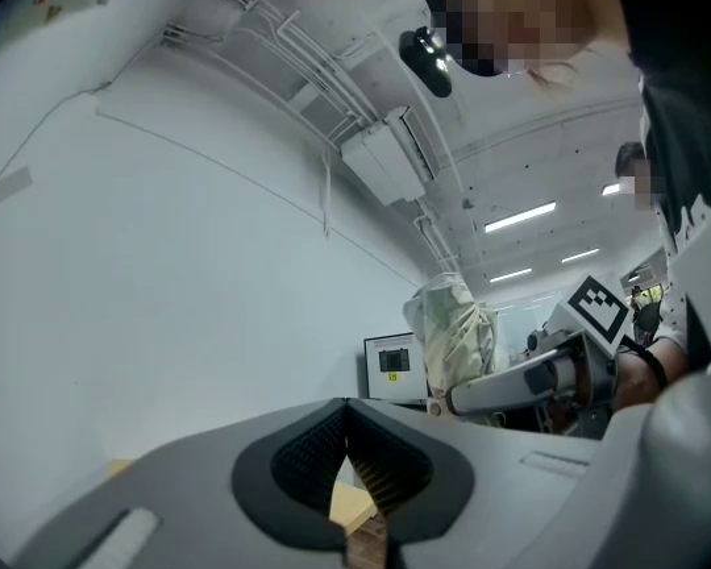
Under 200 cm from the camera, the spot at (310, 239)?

Yes

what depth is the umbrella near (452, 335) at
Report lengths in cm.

18 cm

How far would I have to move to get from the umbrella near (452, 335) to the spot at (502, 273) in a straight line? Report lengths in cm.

686 cm

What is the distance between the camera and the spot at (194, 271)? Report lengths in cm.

69 cm

